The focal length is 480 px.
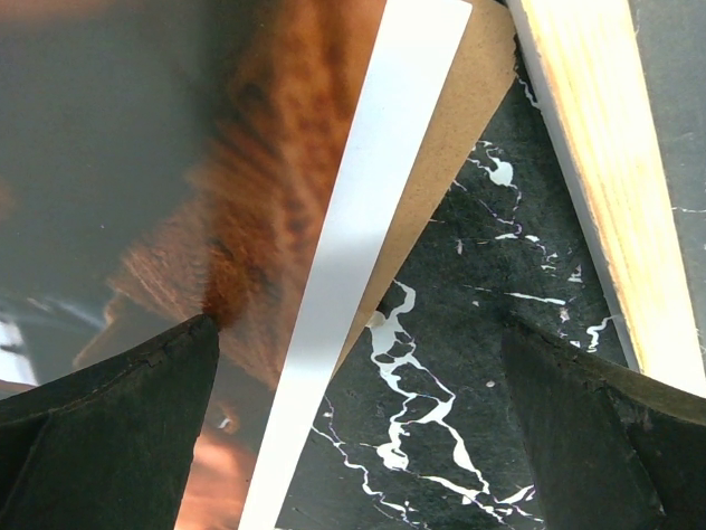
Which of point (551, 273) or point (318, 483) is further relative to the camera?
point (318, 483)

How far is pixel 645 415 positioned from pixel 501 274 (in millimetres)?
69

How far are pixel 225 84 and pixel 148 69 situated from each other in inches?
0.66

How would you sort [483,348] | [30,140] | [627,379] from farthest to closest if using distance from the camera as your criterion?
[483,348] → [30,140] → [627,379]

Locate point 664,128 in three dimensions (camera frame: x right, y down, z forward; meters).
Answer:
(0.073, -0.032, 0.110)

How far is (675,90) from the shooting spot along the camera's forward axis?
0.105 metres

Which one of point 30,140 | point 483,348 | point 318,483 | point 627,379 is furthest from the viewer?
point 318,483

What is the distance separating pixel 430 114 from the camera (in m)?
0.107

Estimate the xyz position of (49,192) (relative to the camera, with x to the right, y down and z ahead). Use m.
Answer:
(-0.079, -0.019, 0.127)

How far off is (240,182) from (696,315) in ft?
0.460

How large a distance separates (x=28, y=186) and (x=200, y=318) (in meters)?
0.055

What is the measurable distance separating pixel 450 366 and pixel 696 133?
9.7 centimetres

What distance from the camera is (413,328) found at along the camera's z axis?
0.153 meters

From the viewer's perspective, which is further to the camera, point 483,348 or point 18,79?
point 483,348

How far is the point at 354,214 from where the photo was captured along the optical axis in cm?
12.4

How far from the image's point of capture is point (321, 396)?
172mm

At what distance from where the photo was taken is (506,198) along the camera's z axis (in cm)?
12.4

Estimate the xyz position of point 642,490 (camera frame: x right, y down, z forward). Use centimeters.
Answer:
(4.5, 3.5, 7.2)

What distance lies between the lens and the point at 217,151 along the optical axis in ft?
0.382

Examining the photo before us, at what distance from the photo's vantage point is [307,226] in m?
0.128

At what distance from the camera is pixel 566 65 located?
85 millimetres

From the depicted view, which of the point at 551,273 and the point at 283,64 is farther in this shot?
the point at 551,273
